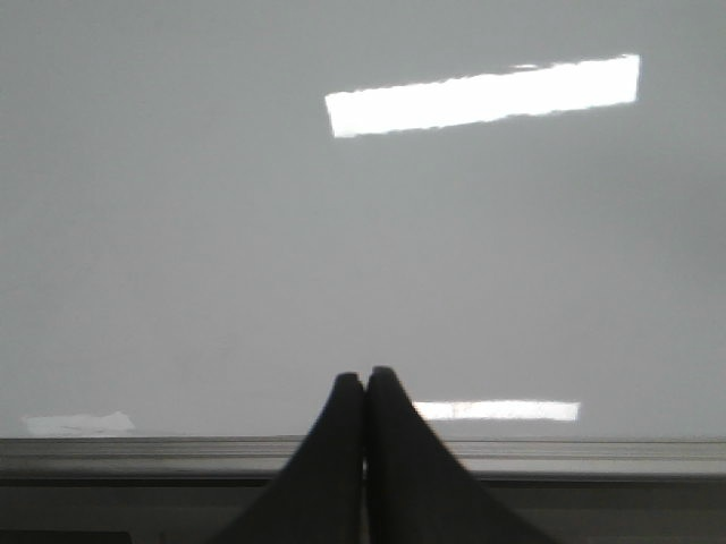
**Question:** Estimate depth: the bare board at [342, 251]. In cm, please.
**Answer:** 32.6cm

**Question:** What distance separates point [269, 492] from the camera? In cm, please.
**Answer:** 7.3cm

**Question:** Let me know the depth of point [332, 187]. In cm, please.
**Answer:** 33.8cm

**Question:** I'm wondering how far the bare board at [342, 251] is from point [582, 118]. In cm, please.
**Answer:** 16.2cm

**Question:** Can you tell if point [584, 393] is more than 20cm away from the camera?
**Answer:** yes

